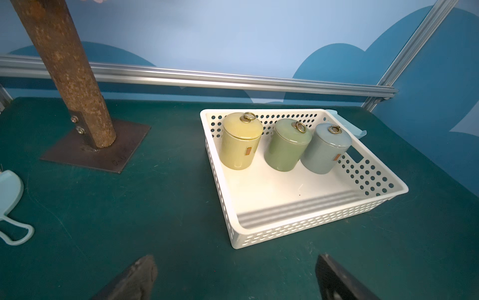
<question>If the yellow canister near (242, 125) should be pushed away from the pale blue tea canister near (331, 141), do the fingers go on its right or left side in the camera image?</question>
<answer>right</answer>
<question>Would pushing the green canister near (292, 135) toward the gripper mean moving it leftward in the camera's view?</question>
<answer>yes</answer>
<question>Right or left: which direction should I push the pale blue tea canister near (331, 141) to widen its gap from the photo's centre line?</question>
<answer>right</answer>
